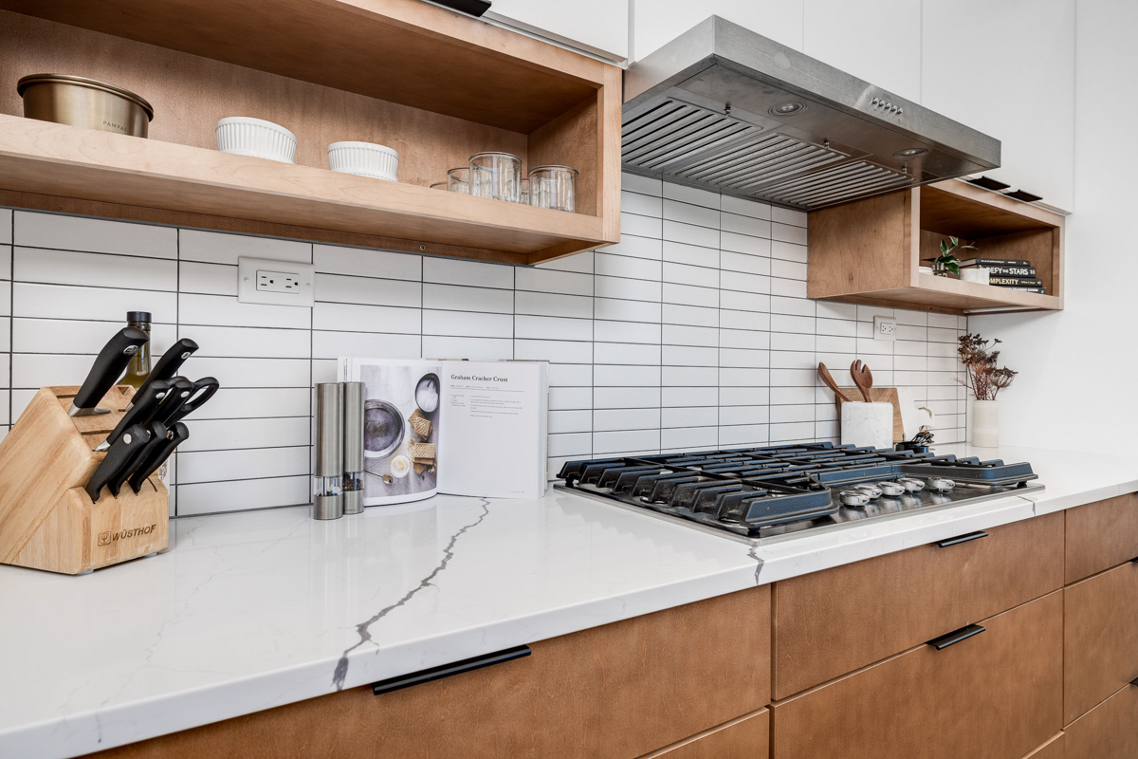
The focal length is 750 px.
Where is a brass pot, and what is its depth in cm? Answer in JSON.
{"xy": [84, 103], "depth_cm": 86.2}
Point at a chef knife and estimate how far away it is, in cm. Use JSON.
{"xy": [106, 371], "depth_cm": 87.4}
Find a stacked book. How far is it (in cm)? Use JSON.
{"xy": [1008, 273], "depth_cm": 203.2}
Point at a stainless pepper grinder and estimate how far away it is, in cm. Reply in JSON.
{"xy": [329, 453], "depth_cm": 110.1}
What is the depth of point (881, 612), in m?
1.035
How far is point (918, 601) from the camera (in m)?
1.081
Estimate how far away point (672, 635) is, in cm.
85.2
